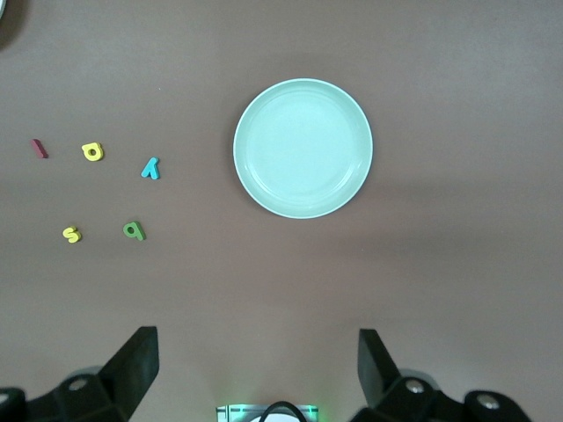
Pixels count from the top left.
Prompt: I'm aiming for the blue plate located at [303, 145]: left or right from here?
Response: right

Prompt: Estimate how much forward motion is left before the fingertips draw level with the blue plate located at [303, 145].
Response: 35.4 cm

